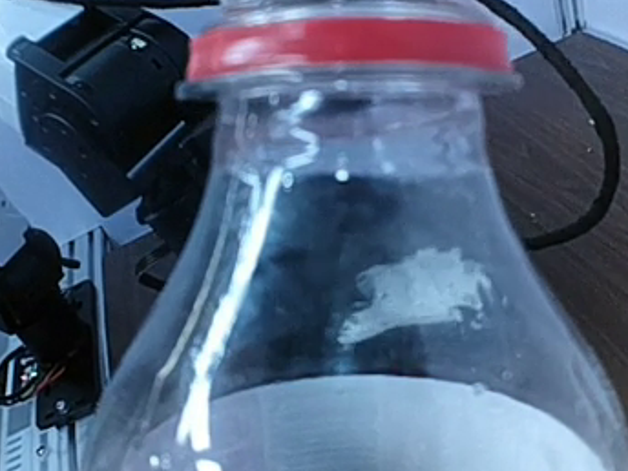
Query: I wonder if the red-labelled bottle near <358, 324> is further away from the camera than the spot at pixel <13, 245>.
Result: no
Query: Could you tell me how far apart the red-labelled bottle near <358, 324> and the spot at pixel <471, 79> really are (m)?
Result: 0.027 m
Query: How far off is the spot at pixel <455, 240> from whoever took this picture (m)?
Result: 0.060 m
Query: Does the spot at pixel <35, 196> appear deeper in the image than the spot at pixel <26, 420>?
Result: yes
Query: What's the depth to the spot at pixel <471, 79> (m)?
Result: 0.060 m
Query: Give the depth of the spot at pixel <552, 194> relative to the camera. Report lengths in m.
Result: 0.542 m
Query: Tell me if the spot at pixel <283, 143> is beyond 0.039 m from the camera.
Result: yes
